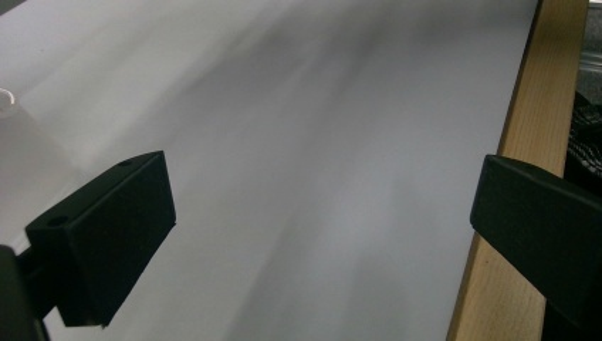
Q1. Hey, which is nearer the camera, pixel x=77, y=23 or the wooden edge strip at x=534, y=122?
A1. I'd say the wooden edge strip at x=534, y=122.

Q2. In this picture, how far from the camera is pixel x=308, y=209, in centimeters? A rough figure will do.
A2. Depth: 15 centimeters.

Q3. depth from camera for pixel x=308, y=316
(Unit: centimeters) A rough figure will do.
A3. It's 12 centimeters away.

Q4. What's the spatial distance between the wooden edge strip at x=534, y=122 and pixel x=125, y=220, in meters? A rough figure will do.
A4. Best guess: 0.19 meters.

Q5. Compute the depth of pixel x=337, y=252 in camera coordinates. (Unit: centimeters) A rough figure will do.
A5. About 14 centimeters from the camera.

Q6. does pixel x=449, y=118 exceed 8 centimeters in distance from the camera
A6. yes

